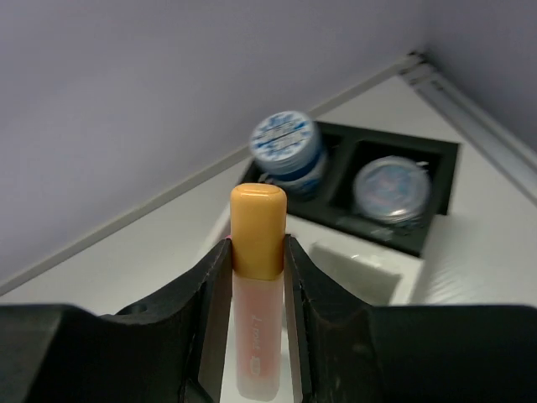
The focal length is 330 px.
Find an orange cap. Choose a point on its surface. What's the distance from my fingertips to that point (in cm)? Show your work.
Where the fingertips would meet: at (258, 246), depth ≈ 14.9 cm
Orange cap: at (258, 205), depth ≈ 13.2 cm
Ahead = object depth - fingertip depth = 13.2 - 14.9 = -1.7 cm
Right of the fingertips ≈ 0.0 cm
Down from the fingertips ≈ -1.9 cm
Total distance = sqrt(ahead^2 + right^2 + down^2) = sqrt((-1.7)^2 + 0.0^2 + (-1.9)^2) = 2.5 cm
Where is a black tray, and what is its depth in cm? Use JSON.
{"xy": [353, 147], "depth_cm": 31.3}
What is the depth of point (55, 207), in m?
0.537
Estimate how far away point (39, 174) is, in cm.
48.0
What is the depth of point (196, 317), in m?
0.078
